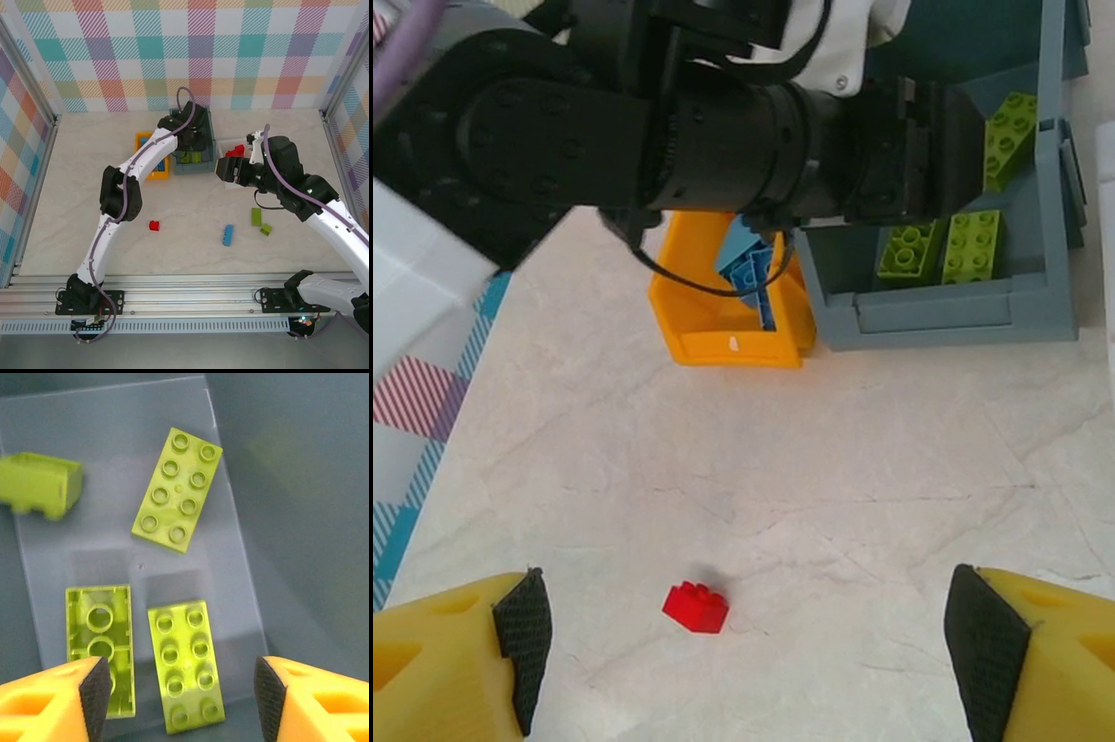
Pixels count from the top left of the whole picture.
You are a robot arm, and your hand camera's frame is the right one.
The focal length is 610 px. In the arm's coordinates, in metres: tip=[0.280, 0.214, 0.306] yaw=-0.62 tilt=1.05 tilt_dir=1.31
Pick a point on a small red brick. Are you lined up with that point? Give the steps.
Small red brick: at (698, 608)
Where the gripper would land if lowered straight down: (1044, 663)
Gap right in the picture ≈ -0.204 m
Gap up in the picture ≈ 0.039 m
Picture right, in the arm's axes = (cos(yaw), sin(yaw)) = (cos(-0.62), sin(-0.62)) = (0.814, -0.581)
Picture up, in the arm's axes = (-sin(yaw), cos(yaw)) = (0.581, 0.814)
Move = gap right · picture right + gap up · picture up = -0.204 · (0.814, -0.581) + 0.039 · (0.581, 0.814) = (-0.143, 0.150) m
New position = tip + move = (0.280, 0.214) + (-0.143, 0.150) = (0.137, 0.364) m
Length of the move = √((-0.143)² + 0.150²) = 0.207 m
Lined up (within 0.02 m)? 0.207 ≥ 0.02, so no
